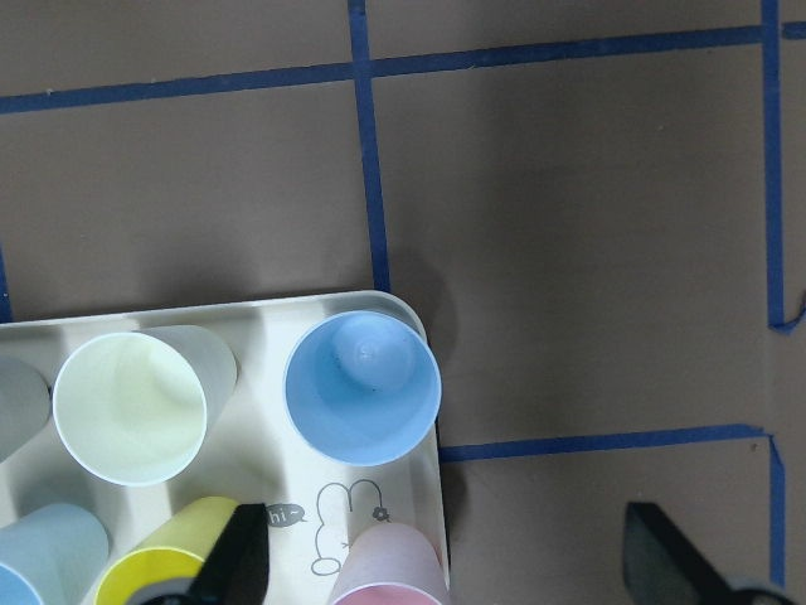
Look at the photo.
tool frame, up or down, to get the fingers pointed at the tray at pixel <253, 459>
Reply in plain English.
The gripper should go down.
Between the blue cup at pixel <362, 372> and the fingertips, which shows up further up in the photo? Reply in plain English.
In the photo, the blue cup at pixel <362, 372> appears further up.
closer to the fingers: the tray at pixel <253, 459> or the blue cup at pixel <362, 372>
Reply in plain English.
Looks like the blue cup.
